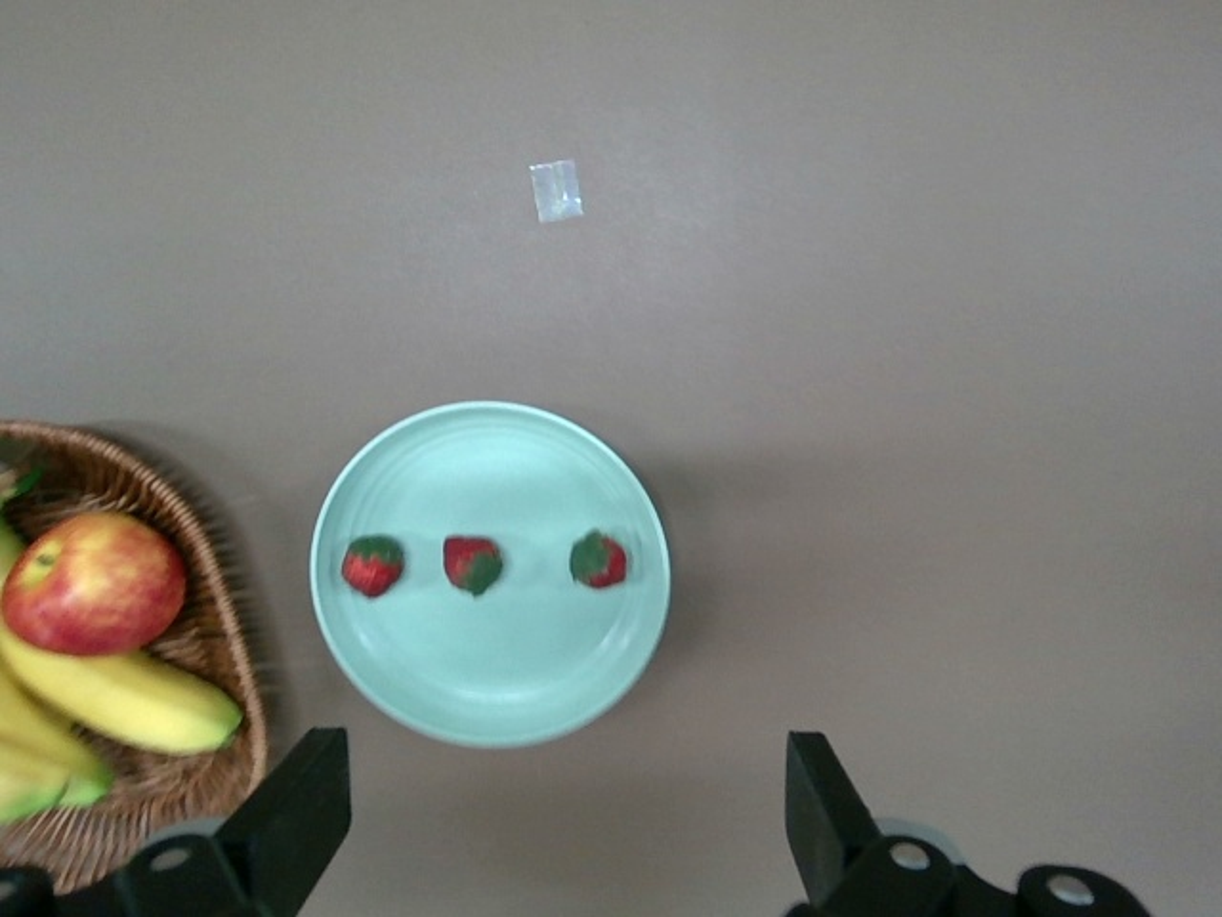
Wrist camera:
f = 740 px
1. Which side of the red-yellow apple at 96,587 would I tap, right or left as seen in the image, to move it closer to the small red strawberry at 375,564?
left
2. Between the claim that the small red strawberry at 375,564 is further left than the red-yellow apple at 96,587 and the claim that the red-yellow apple at 96,587 is further left than the small red strawberry at 375,564, which is mistaken, the second claim or the first claim?
the first claim
